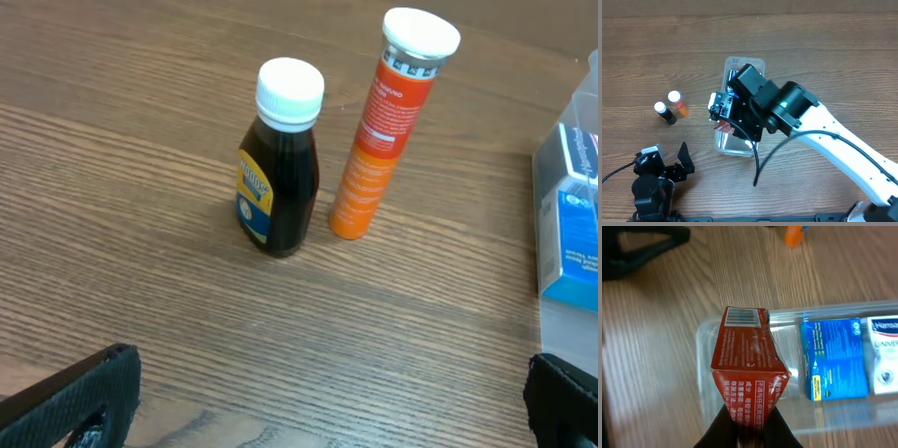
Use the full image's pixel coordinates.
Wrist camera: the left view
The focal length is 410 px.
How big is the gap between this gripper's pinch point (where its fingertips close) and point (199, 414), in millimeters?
124

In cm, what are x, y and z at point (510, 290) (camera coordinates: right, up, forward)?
(14.3, -4.5, 26.2)

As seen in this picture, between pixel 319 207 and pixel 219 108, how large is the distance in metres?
0.124

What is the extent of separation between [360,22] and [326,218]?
0.310 m

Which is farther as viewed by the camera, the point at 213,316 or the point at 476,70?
the point at 476,70

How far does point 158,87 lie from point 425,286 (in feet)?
0.859

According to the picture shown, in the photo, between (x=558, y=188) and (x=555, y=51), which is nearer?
(x=558, y=188)

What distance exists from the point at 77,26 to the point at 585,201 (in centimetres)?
45.0

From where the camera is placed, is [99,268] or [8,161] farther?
[8,161]

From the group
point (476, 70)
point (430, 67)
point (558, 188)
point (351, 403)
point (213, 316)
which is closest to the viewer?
point (430, 67)

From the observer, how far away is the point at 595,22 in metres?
0.486

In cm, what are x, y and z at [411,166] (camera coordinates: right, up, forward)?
(9.3, 4.8, 32.6)

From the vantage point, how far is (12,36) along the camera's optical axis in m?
0.354

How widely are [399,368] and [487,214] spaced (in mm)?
153

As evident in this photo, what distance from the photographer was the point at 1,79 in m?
0.319

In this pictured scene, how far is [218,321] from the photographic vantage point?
0.731ft

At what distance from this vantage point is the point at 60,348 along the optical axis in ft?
0.669

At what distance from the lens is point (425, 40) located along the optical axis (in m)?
0.164

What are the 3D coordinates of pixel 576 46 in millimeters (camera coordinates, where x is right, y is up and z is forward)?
(372, 239, 510)

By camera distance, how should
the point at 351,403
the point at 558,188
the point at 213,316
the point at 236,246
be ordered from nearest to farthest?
the point at 351,403, the point at 213,316, the point at 236,246, the point at 558,188

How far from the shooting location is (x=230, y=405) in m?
0.197

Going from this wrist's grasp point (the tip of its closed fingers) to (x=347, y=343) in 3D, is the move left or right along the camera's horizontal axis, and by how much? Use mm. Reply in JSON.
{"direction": "right", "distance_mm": 21}

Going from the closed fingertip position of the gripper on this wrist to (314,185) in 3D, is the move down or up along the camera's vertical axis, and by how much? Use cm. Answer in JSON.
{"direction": "up", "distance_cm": 5.5}

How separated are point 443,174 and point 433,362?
6.40 inches

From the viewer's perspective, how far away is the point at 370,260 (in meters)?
0.262

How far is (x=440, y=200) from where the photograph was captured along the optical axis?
306mm

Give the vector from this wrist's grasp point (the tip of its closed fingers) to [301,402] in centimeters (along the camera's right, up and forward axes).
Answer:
(-0.5, -5.5, 10.7)
